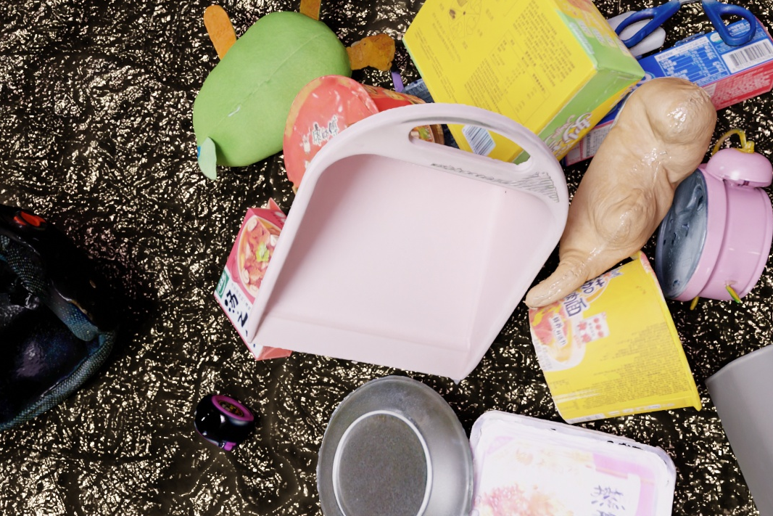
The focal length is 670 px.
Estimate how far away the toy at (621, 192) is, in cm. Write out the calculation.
Edges: (674, 77), (541, 307)
Real size ≈ 22.8 cm
Size in the image = √((674 - 541)² + (307 - 77)²) = 266 px
Distance = focal length · real size / size in the image = 670 · 22.8 / 266 = 57.4 cm
